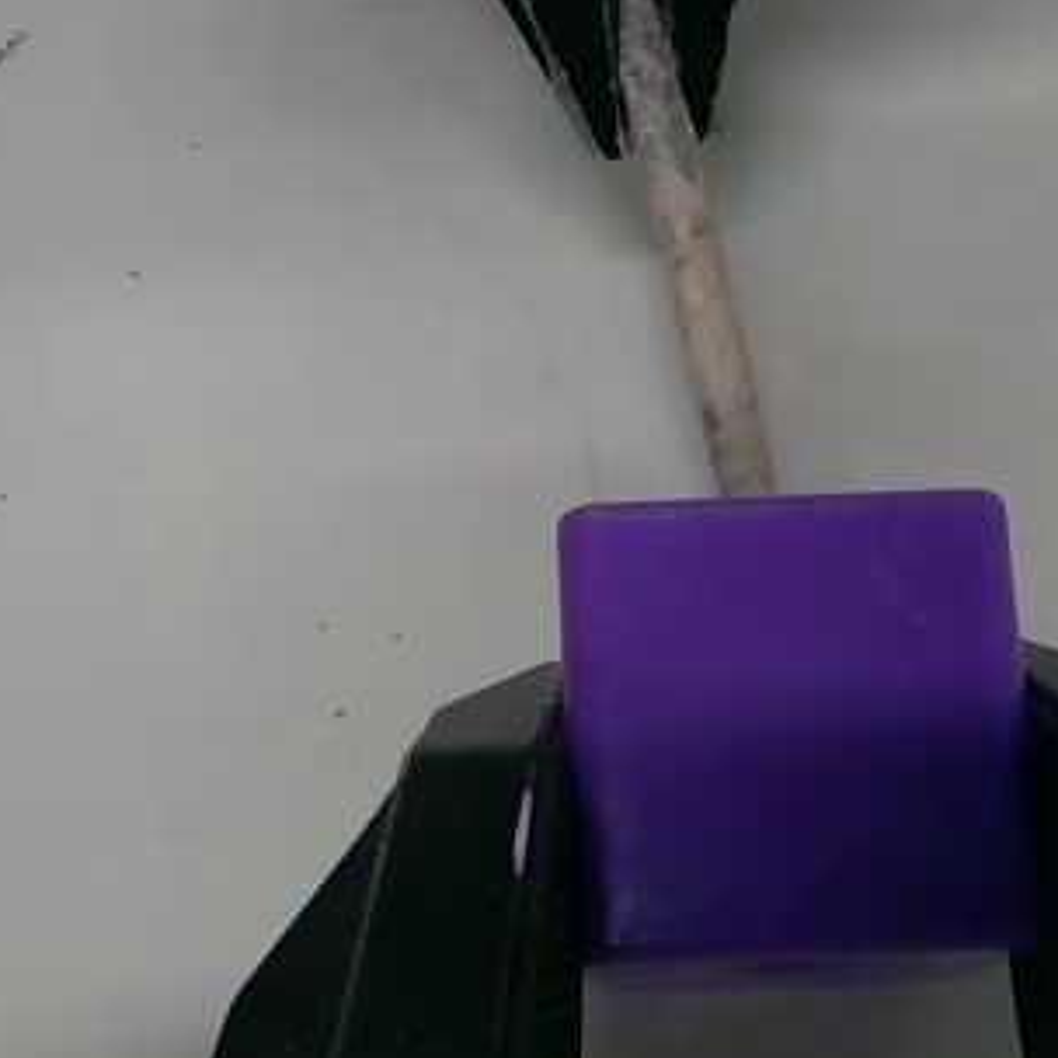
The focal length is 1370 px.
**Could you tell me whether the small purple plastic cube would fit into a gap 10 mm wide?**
No.

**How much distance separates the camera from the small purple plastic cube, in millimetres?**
79

